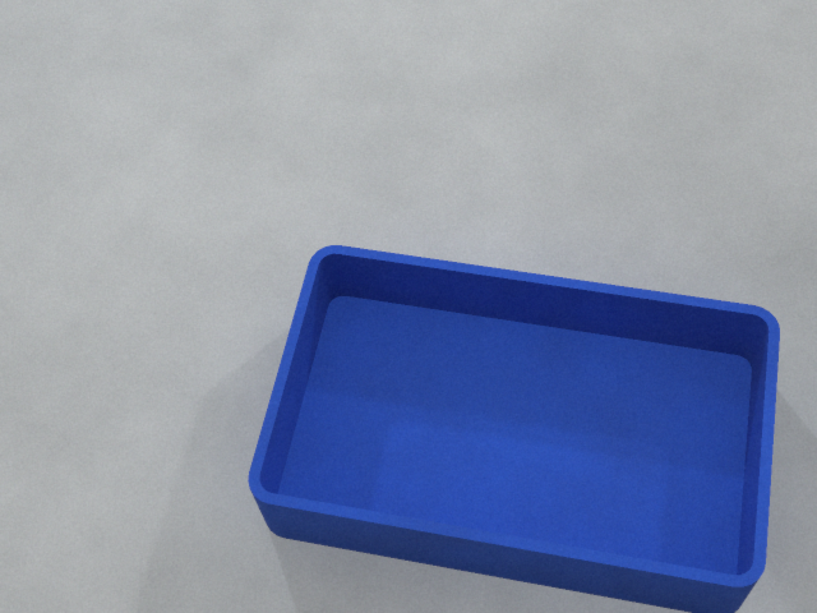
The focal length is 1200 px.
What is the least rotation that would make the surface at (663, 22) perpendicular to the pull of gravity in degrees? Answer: 0 deg
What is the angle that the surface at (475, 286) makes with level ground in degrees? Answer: 90 deg
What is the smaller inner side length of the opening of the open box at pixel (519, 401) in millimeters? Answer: 79 mm
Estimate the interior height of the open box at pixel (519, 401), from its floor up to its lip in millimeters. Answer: 26 mm
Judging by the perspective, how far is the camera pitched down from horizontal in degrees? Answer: 60 deg
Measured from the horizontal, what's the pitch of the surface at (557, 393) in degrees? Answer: 0 deg
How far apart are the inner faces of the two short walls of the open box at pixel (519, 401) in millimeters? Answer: 136 mm
